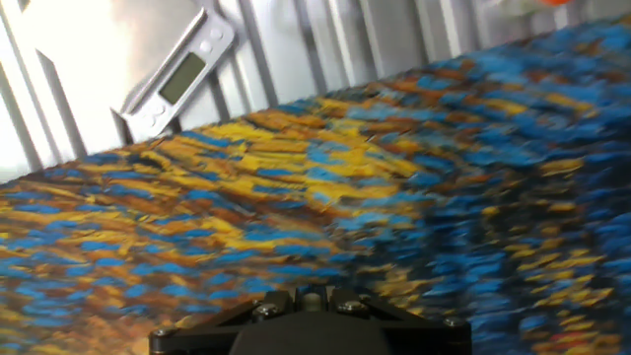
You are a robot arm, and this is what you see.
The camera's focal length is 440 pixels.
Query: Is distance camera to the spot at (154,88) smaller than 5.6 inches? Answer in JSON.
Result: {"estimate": false}
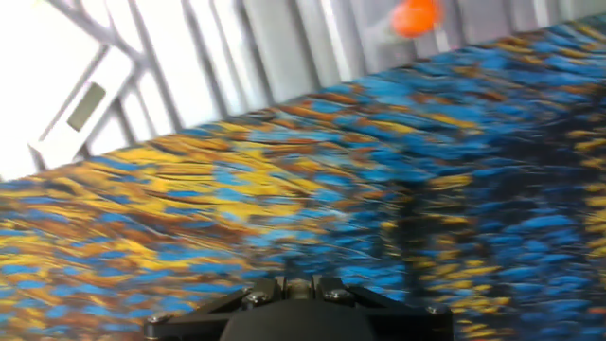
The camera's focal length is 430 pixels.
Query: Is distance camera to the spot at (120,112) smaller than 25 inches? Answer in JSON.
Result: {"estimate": true}
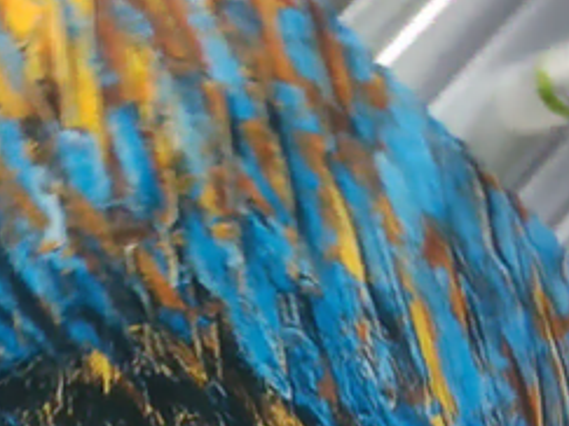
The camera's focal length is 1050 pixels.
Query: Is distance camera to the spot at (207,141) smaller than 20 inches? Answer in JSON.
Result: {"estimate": true}
